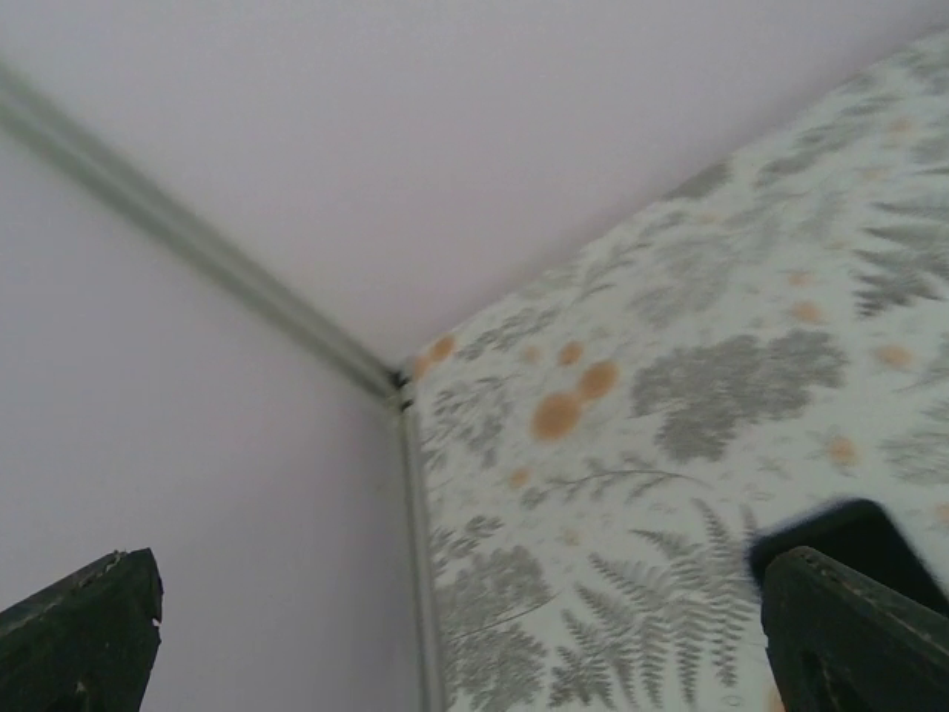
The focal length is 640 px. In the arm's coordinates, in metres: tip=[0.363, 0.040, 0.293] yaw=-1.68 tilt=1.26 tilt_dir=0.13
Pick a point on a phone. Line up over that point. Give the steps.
Phone: at (848, 530)
Going straight down, the gripper lands: below the picture
Gap right in the picture ≈ 0.037 m
Gap up in the picture ≈ 0.112 m
Picture right, in the arm's axes = (cos(yaw), sin(yaw)) = (cos(-1.68), sin(-1.68)) = (-0.109, -0.994)
Picture up, in the arm's axes = (-sin(yaw), cos(yaw)) = (0.994, -0.109)
Move = gap right × picture right + gap up × picture up = 0.037 × (-0.109, -0.994) + 0.112 × (0.994, -0.109) = (0.107, -0.049) m
New position = tip + move = (0.363, 0.040) + (0.107, -0.049) = (0.470, -0.009) m
Length of the move = √(0.107² + (-0.049)²) = 0.118 m
Lined up before moving (within 0.02 m)? 0.118 ≥ 0.02, so no
